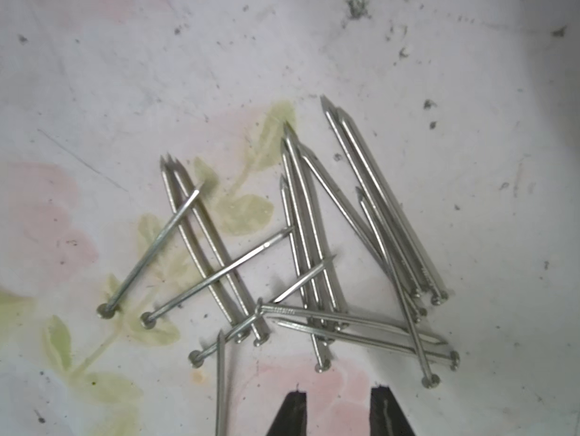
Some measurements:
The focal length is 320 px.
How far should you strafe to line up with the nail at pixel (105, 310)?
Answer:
0.101 m left.
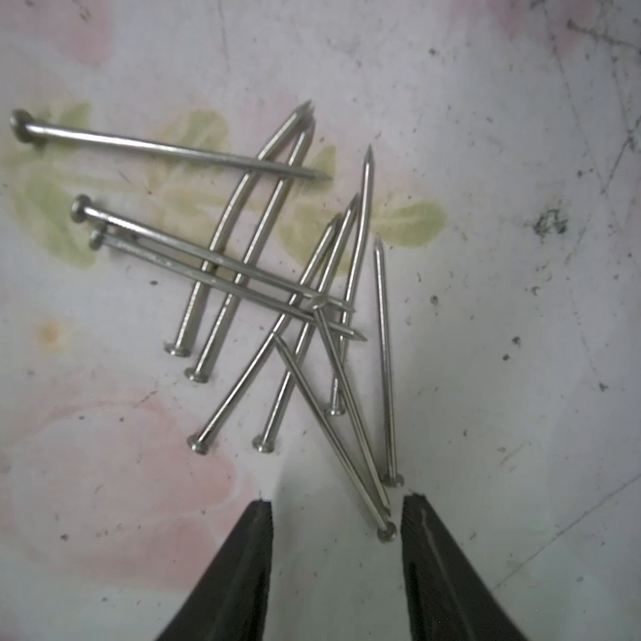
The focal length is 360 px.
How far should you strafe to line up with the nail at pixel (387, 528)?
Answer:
0.017 m right.
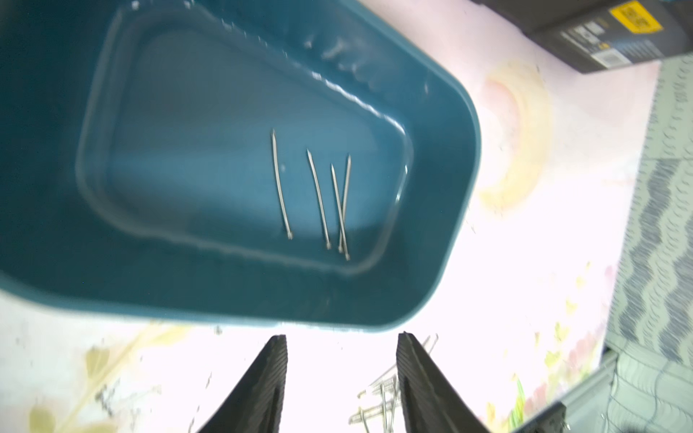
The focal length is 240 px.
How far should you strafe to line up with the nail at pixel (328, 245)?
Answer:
0.011 m left.
